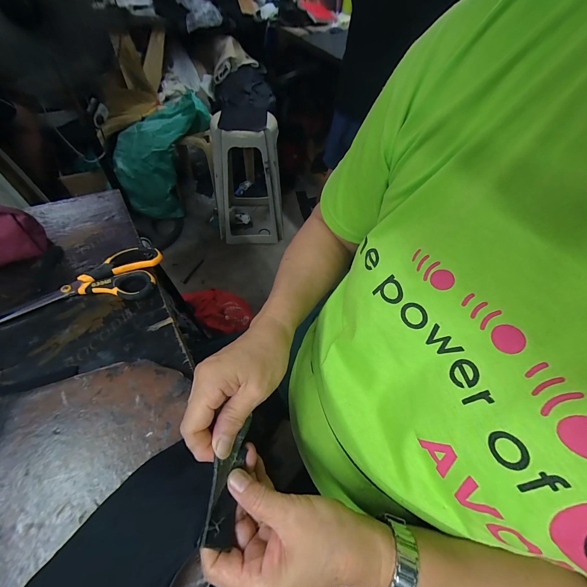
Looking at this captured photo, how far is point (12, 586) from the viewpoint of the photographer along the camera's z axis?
7.56 inches

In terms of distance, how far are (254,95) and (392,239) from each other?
58.17 inches

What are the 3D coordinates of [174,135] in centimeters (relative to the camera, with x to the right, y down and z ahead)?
(-51.8, -69.0, 117.9)

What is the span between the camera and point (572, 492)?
136 mm

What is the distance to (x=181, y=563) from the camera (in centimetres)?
18.5

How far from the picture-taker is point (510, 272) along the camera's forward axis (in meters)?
0.16

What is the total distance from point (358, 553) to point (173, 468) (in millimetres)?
153

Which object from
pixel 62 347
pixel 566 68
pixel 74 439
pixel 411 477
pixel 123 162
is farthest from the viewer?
pixel 123 162

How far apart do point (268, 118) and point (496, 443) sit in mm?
1186

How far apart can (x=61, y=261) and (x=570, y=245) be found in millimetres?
551

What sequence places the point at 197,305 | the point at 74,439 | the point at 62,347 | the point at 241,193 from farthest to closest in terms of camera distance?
the point at 241,193
the point at 197,305
the point at 62,347
the point at 74,439

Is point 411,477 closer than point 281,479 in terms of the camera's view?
Yes

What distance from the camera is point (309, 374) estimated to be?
34.6cm

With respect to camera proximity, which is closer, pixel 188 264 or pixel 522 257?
pixel 522 257

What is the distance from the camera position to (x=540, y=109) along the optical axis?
0.14m

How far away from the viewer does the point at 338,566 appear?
0.605 feet

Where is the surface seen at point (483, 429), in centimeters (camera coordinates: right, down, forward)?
(11.5, 8.2, 16.3)

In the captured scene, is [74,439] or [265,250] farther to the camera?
[265,250]

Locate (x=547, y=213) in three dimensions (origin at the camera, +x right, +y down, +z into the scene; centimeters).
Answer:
(13.6, -4.3, 14.5)

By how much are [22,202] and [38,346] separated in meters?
1.48

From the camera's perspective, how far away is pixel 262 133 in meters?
1.02

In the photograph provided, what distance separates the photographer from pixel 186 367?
314mm

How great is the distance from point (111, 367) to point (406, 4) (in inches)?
48.88
